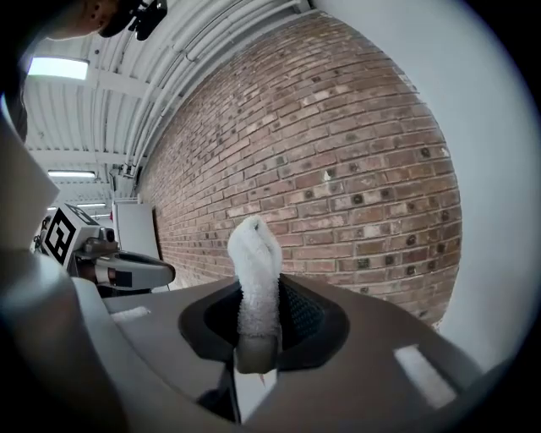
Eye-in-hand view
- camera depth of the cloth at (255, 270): 88 millimeters
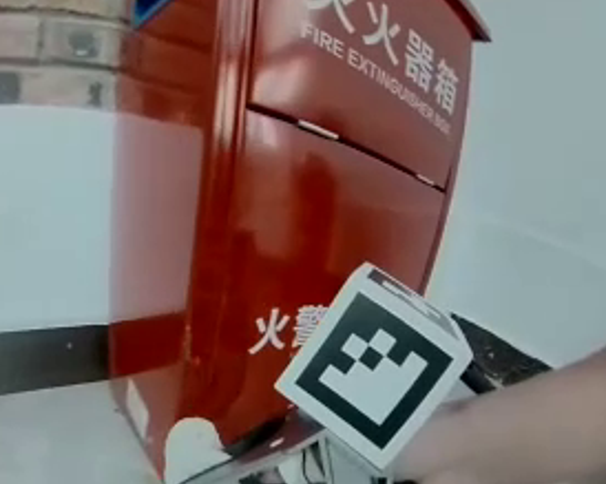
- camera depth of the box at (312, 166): 250 millimeters
